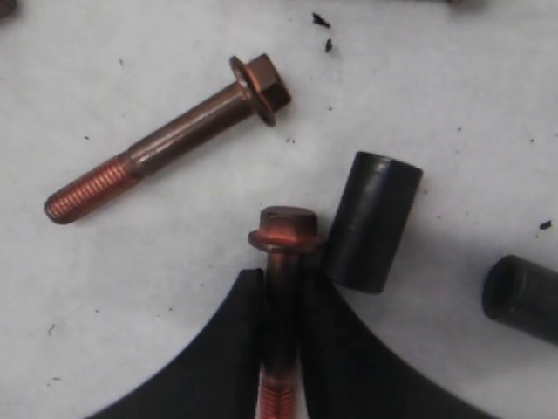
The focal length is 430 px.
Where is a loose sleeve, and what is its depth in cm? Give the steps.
Location: (374, 223)
Edge pixels: (344, 287), (389, 158)
Apparent span = sqrt((389 - 344)**2 + (287 - 158)**2) = 137 px
Real span ~ 3.3 cm
Depth = focal length * real span / apparent span = 430 * 3.3 / 137 = 10.4 cm
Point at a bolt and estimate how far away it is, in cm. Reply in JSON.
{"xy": [283, 236], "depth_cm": 10.2}
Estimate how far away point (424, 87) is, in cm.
11.5
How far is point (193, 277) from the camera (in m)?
0.120
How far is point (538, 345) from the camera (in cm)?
11.7
